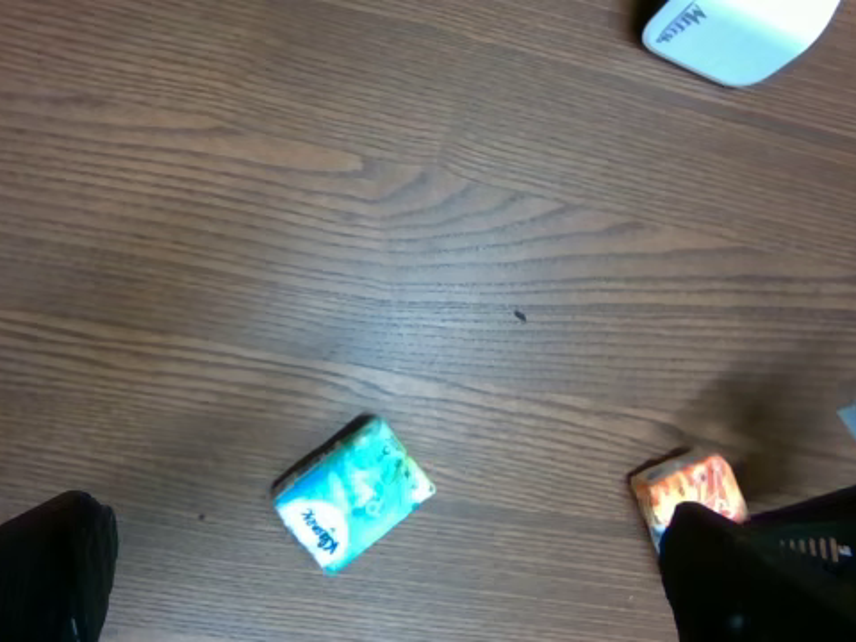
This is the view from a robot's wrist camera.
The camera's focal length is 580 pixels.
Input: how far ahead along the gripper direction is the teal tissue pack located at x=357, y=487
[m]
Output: 0.169 m
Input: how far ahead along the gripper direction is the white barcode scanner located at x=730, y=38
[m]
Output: 0.313 m
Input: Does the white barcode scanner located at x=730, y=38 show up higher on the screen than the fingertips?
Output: yes
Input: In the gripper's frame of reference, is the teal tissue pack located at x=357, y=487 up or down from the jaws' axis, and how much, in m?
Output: 0.143 m down
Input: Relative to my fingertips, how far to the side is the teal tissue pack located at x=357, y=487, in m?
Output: 0.013 m to the left
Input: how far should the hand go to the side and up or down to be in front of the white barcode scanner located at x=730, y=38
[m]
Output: 0.208 m to the right, 0.074 m up
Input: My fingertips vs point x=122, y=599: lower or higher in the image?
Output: higher
